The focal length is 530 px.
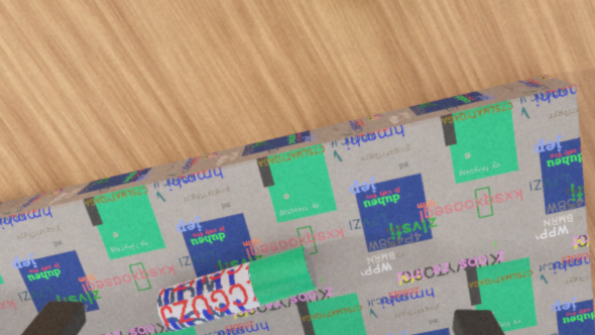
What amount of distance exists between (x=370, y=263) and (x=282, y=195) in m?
0.038

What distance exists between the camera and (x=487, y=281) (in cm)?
17.8

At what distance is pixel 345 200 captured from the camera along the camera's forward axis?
169 millimetres

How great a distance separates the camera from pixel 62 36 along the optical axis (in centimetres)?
17.7

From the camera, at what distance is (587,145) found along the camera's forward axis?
0.613ft

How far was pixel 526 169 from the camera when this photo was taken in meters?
0.166

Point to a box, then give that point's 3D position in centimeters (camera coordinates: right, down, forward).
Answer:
(361,220), at (2.1, 1.7, 17.2)

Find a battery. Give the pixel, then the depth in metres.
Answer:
[237, 289], 0.164 metres

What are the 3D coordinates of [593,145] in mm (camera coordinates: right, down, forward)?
(104, -8, 187)

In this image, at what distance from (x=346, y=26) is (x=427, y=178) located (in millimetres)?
56

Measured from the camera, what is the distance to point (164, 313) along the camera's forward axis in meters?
0.167

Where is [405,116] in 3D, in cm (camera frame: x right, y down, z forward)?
(3.5, -1.6, 17.1)

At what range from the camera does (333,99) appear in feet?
0.600

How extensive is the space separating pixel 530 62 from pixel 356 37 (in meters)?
0.059

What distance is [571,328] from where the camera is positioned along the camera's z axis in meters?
0.183

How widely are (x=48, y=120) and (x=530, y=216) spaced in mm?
166
